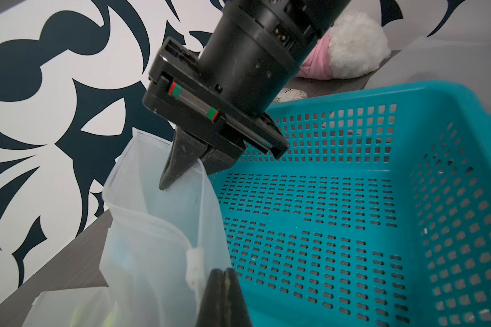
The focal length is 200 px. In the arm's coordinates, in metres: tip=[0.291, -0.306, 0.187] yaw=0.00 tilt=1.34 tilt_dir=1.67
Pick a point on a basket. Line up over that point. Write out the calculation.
Basket: pixel (343, 231)
Spot straight below the gripper: (258, 320)
Gap right in the picture: about 0.098 m
Gap up in the picture: about 0.099 m
Picture right, in the arm's axes = (cos(yaw), sin(yaw)) = (cos(0.00), sin(0.00)) = (1.000, 0.000)
Picture up, in the arm's axes = (-sin(yaw), cos(yaw)) = (0.000, 1.000)
Move = gap right * picture right + gap up * picture up = 0.098 * (1.000, 0.000) + 0.099 * (0.000, 1.000) = (0.098, 0.099) m
New position = tip + move = (0.291, -0.306) + (0.098, 0.099) = (0.389, -0.207) m
Distance to move = sqrt(0.098^2 + 0.099^2) = 0.139 m
Already lined up (within 0.02 m)? 0.139 >= 0.02, so no
